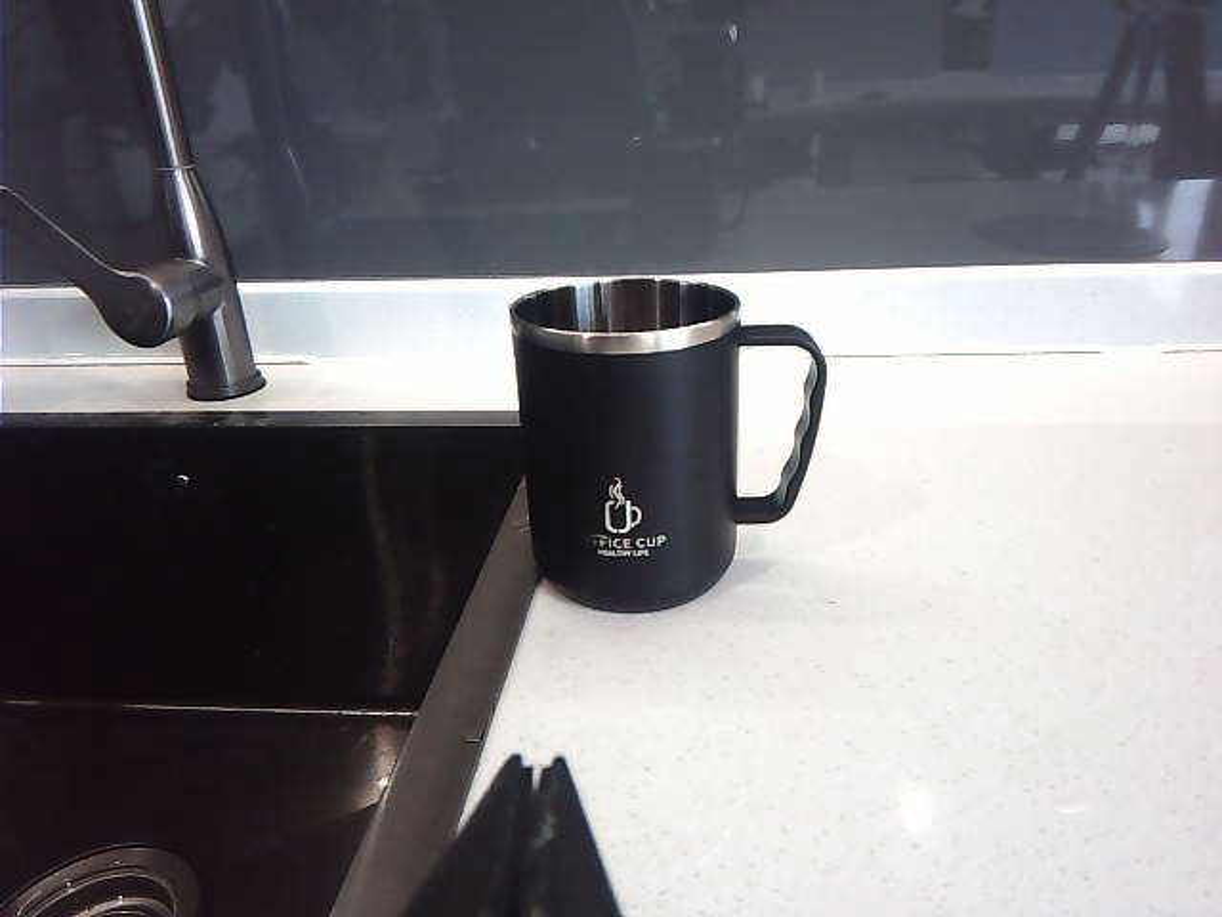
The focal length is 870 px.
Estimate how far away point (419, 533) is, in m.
0.518
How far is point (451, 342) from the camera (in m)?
0.616
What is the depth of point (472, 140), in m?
0.578
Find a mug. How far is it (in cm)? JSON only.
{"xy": [629, 449], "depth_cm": 29.6}
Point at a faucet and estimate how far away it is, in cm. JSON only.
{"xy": [193, 251], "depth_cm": 53.7}
